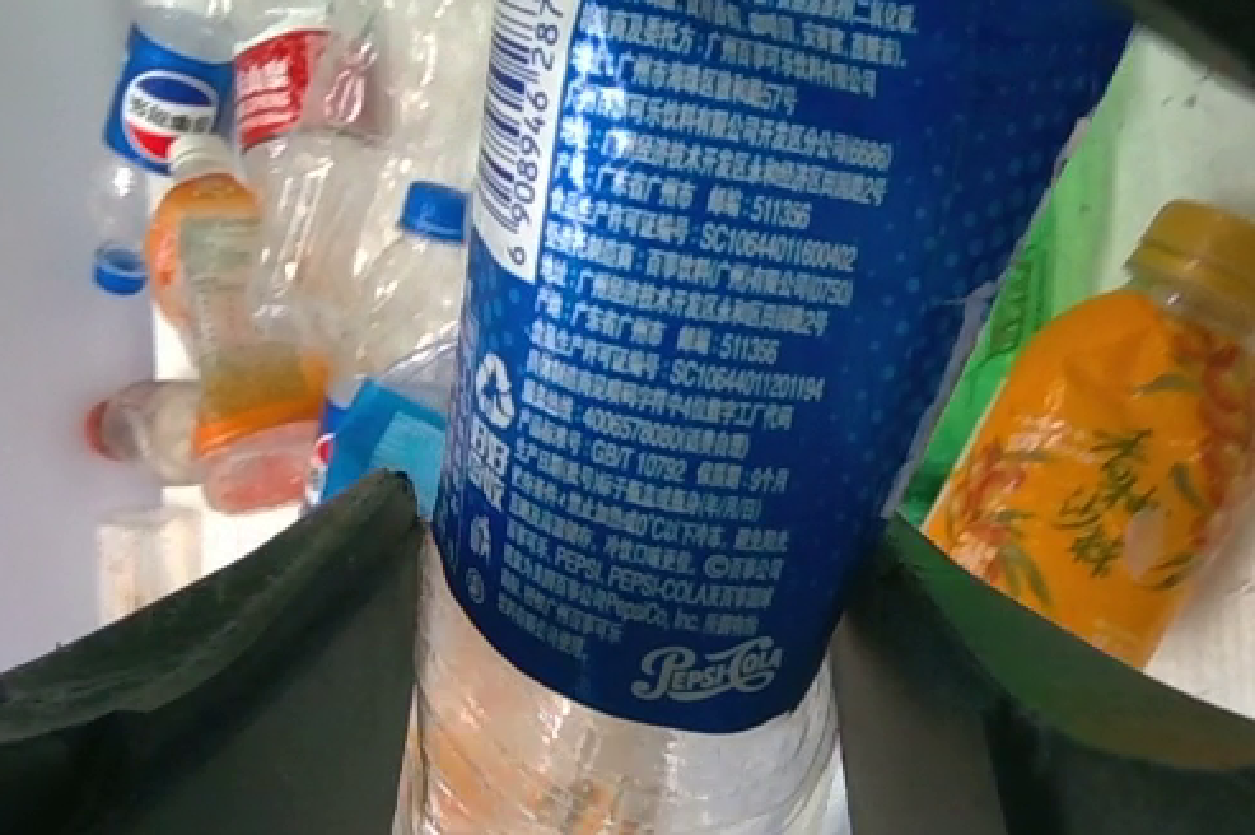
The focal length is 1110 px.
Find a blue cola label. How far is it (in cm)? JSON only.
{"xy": [803, 75], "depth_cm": 8.6}
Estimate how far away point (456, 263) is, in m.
0.463
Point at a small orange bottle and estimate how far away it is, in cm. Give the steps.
Pixel: (1103, 477)
Edge pixels: (1026, 347), (1253, 480)
Span in the image = √((1253 - 1026)² + (480 - 347)²) = 263 px
True span ≈ 5.8 cm
Depth = focal length × true span / span in the image = 1110 × 5.8 / 263 = 24.5 cm
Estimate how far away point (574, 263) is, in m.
0.094
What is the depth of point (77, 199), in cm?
67.1
